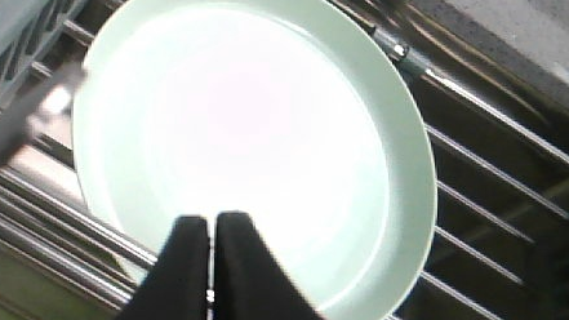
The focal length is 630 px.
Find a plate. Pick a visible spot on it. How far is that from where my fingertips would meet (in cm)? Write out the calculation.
Where the fingertips would meet: pixel (215, 258), depth ~ 12.0 cm
Plate: pixel (235, 92), depth ~ 32.3 cm
Forward = object depth - fingertip depth = 32.3 - 12.0 = 20.3 cm
Right of the fingertips ~ 1.0 cm
Down from the fingertips ~ -3.4 cm
Total distance = sqrt(forward**2 + right**2 + down**2) = sqrt(20.3**2 + 1.0**2 + (-3.4)**2) = 20.6 cm
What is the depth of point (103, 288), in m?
0.235
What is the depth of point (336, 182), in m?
0.323
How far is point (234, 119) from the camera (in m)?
0.317
